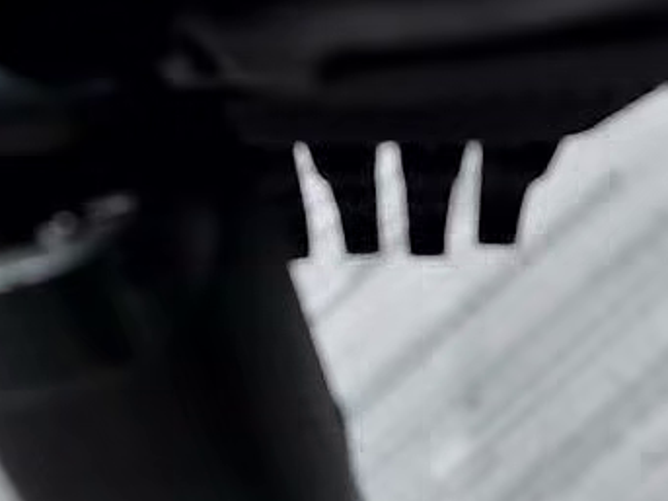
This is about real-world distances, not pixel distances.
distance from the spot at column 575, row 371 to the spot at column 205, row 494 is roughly 644 mm
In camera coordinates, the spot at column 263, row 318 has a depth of 71 mm.
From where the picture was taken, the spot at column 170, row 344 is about 63 mm away.
